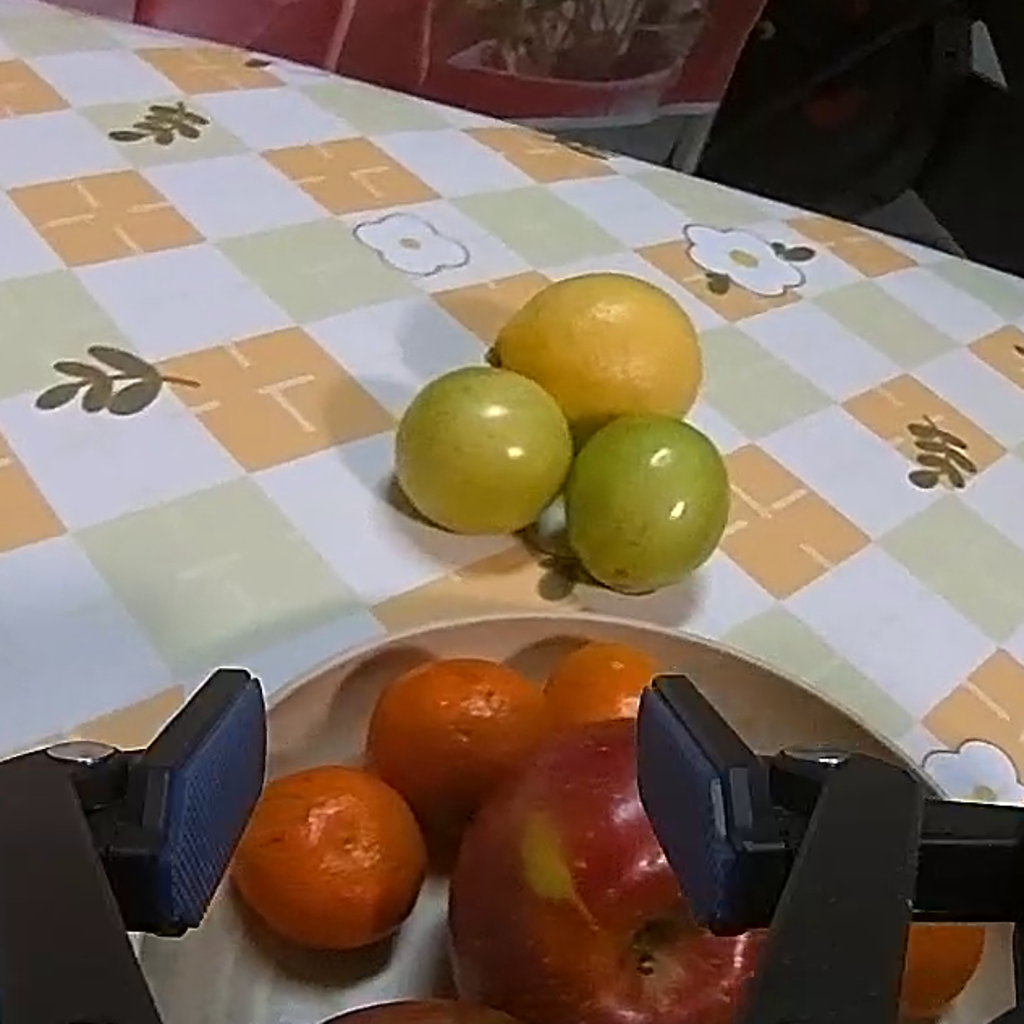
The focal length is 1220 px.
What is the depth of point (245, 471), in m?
0.336
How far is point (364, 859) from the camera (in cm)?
21.4
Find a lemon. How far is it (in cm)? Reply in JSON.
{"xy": [599, 338], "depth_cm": 34.7}
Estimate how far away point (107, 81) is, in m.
0.507
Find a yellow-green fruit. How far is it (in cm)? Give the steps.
Position in the image: (482, 440)
Endpoints: (395, 446), (569, 452)
Apparent size = sqrt((569 - 395)^2 + (452 - 446)^2) = 174 px
True size ≈ 4.7 cm
Depth = focal length * true size / apparent size = 1220 * 4.7 / 174 = 33.0 cm
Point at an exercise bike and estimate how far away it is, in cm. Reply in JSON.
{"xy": [859, 105], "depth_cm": 140.3}
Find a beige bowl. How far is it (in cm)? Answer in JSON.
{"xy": [230, 974], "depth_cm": 21.4}
